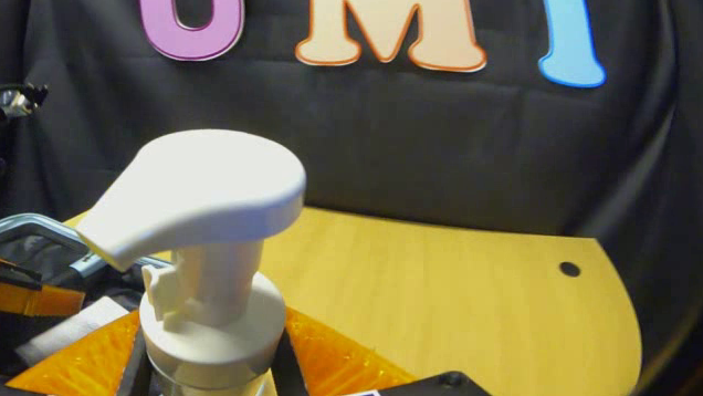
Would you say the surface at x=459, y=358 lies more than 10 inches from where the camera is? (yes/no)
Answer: yes
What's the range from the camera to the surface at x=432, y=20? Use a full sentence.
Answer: The surface at x=432, y=20 has a depth from the camera of 61.6 centimeters.
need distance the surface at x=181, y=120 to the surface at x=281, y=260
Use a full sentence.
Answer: The estimated distance from the surface at x=281, y=260 to the surface at x=181, y=120 is 44.0 centimeters.
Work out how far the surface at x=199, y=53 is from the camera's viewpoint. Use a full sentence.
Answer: The camera sees the surface at x=199, y=53 at a depth of 64.4 centimeters.
